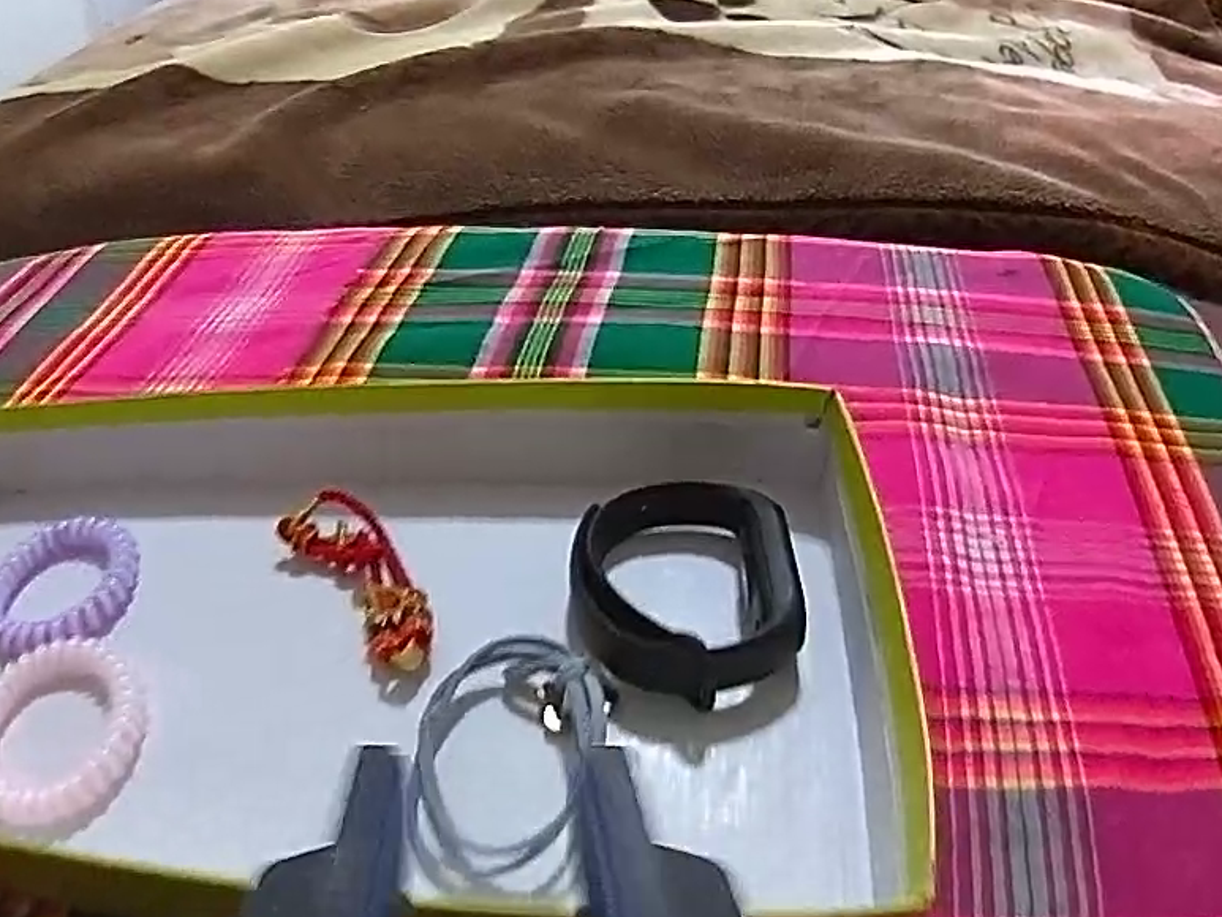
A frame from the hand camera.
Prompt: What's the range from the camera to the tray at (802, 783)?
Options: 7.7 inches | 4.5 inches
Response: 7.7 inches

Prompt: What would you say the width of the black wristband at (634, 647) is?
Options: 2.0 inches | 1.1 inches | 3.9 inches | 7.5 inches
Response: 2.0 inches

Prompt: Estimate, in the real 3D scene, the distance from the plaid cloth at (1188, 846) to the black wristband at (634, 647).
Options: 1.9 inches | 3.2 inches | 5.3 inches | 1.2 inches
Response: 5.3 inches

